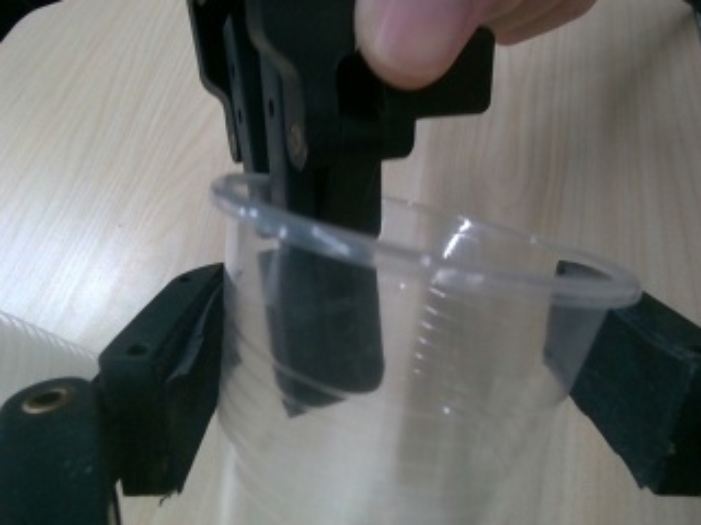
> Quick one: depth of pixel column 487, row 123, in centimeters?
21.1cm
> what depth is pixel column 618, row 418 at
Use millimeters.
77mm
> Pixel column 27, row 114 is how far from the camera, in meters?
0.381m
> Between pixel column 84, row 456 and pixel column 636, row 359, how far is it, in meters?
0.075m
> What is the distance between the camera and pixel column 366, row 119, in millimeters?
79mm
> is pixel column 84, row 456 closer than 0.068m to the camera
Yes
